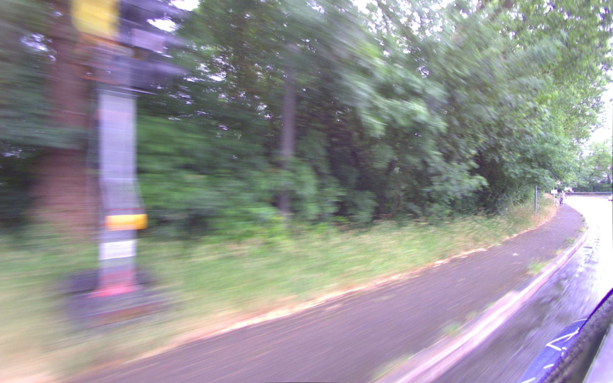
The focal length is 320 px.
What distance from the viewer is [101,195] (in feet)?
14.7

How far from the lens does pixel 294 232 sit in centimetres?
660

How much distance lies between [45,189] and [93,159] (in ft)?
2.17

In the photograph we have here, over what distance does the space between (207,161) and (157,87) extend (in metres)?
2.27

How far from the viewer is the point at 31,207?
14.8 feet

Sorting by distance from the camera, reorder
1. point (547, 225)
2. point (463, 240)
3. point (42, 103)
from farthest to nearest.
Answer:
point (547, 225) > point (463, 240) > point (42, 103)

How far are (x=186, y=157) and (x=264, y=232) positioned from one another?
1.80m

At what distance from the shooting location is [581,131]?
33252 millimetres

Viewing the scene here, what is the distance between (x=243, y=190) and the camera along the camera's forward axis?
5947mm

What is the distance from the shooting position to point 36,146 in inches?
152

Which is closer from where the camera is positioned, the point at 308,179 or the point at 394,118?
the point at 308,179

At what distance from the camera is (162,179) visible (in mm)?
4546

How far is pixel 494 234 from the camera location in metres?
8.70

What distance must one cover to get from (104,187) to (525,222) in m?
13.2

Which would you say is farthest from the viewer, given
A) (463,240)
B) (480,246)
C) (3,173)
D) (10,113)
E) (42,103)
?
(480,246)

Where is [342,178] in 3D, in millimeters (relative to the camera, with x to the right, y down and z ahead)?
(1028, -242, 8220)

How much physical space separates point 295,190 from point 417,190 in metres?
5.47

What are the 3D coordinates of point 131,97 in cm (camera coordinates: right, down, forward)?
(-233, -119, 432)

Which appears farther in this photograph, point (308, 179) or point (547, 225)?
point (547, 225)

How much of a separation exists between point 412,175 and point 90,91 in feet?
25.4

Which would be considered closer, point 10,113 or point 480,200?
point 10,113

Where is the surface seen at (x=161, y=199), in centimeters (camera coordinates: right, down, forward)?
(-204, 15, 457)

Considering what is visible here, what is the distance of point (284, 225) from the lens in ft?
21.3
